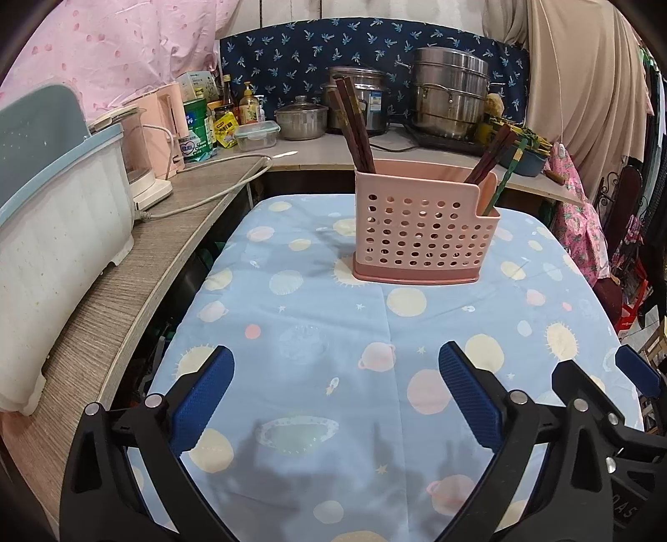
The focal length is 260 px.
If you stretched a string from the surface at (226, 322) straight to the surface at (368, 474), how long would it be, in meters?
0.230 meters

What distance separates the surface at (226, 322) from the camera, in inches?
11.4 inches

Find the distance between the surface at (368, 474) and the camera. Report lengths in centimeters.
16.5 centimeters

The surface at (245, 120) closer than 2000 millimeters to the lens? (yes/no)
Yes

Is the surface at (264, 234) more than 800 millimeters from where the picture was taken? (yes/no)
No

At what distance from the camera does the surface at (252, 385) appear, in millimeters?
231 millimeters

